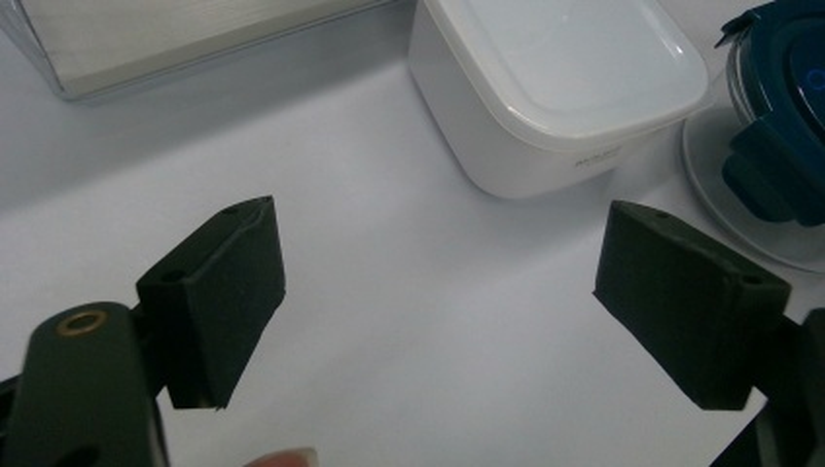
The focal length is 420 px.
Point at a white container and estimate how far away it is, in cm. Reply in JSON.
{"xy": [553, 78], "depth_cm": 17.1}
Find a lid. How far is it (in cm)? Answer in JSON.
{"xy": [586, 71], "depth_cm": 17.7}
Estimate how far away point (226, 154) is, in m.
0.20
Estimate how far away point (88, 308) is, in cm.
7.1
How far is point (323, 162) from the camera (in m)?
0.21
